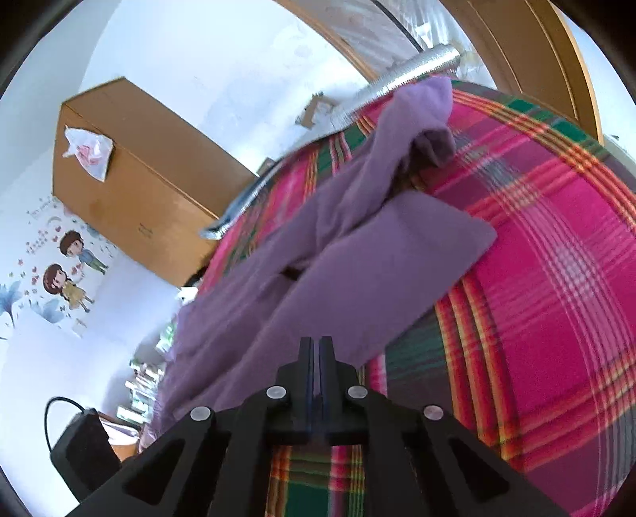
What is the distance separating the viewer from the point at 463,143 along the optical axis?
0.178m

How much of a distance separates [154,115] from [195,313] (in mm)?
1437

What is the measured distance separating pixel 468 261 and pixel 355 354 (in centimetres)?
8.9

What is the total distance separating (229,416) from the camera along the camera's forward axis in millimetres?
71

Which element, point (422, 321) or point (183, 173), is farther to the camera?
point (183, 173)

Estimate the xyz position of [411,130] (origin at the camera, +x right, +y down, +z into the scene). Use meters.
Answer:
(0.068, -0.106, 0.141)

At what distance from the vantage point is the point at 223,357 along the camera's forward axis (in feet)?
0.656

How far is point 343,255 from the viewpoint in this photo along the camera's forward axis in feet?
0.539

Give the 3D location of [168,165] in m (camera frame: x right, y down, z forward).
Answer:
(-0.757, -0.588, 0.991)

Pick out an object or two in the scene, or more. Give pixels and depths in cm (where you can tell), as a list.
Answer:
- cable (45, 419)
- plaid cloth (557, 239)
- garment (358, 259): 16.0 cm
- large cardboard box (131, 159): 83.3 cm

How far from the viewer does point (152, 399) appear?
36.34 inches

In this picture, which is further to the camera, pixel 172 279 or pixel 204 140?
pixel 172 279

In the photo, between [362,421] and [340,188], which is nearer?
[362,421]

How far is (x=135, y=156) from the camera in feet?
2.728

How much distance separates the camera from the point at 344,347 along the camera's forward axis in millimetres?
149

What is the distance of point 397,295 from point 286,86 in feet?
4.681

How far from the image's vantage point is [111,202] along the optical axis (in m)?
1.014

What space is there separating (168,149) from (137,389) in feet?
4.263
